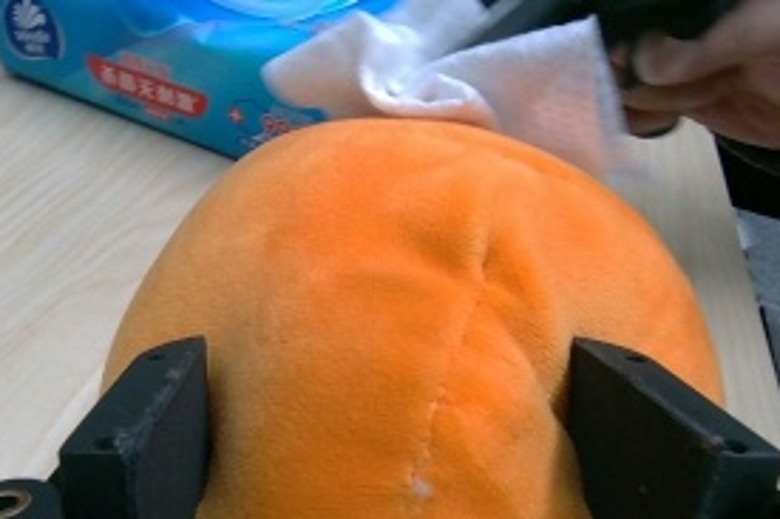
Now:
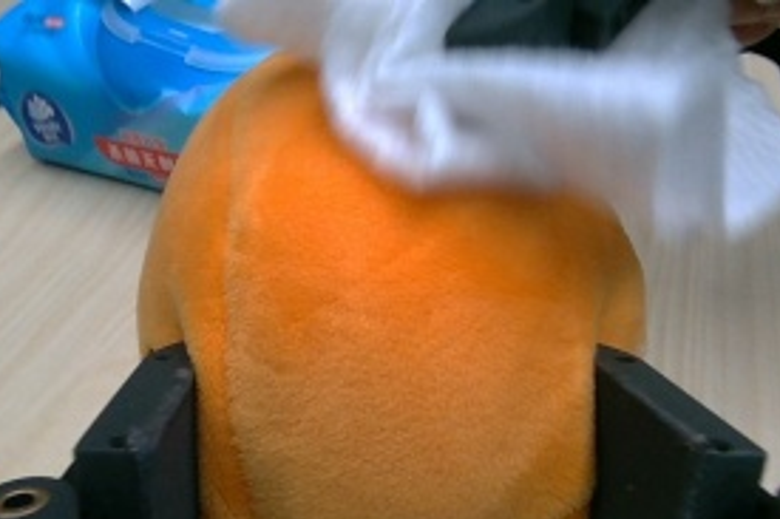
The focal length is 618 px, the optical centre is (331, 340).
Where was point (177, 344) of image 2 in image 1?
on the gripper
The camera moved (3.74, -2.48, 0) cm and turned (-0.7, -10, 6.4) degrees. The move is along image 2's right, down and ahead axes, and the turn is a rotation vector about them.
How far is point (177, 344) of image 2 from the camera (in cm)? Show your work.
In image 1: it moves with the camera, so can't triangulate
Depth by eye ≈ 9.0 cm
